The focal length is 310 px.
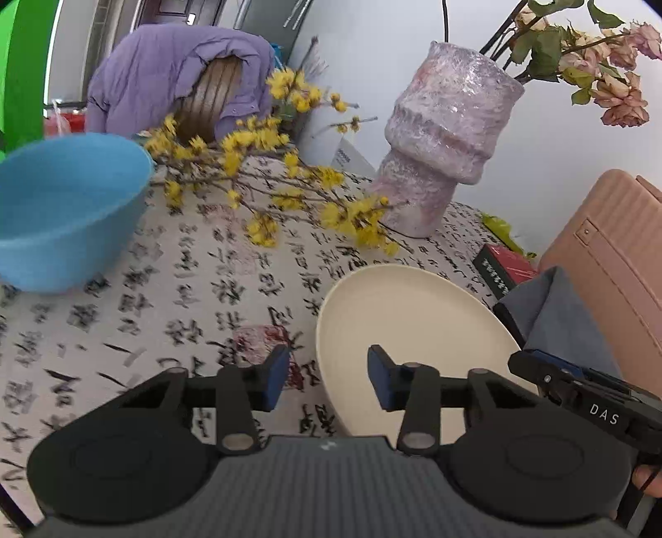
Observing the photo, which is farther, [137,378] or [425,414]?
[137,378]

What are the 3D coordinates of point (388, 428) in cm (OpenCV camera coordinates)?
(3.5, 9.1, 16.7)

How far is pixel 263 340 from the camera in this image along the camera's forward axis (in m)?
0.192

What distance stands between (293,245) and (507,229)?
443 mm

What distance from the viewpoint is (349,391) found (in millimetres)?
176

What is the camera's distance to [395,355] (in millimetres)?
220

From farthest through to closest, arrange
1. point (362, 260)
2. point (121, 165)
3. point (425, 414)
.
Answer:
point (362, 260), point (121, 165), point (425, 414)

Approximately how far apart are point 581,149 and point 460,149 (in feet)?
1.255

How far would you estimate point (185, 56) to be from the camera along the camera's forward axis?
0.626 metres

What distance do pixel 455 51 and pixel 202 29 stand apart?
78.7cm

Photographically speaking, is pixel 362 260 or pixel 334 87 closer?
pixel 362 260

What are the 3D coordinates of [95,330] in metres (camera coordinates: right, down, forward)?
(-0.142, 0.033, 0.146)

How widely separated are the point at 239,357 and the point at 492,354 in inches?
8.19

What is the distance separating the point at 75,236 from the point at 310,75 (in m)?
2.031

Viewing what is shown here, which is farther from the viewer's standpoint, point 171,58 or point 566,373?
point 171,58

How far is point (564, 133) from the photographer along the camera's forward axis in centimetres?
44.4

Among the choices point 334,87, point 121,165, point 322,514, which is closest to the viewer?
point 322,514

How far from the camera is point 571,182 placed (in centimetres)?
44.8

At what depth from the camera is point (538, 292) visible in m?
0.295

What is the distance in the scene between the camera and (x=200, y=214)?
10.36 inches

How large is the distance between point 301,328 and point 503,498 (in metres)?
0.181

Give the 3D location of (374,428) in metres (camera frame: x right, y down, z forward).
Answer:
(0.025, 0.088, 0.162)

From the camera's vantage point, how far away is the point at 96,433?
0.049 meters
